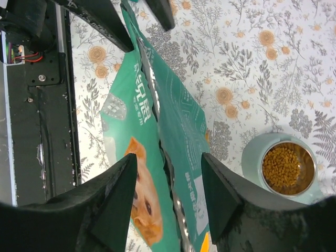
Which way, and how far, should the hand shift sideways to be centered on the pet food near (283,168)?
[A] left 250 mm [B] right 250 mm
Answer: [B]
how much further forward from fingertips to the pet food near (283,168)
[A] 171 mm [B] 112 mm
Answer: [A]
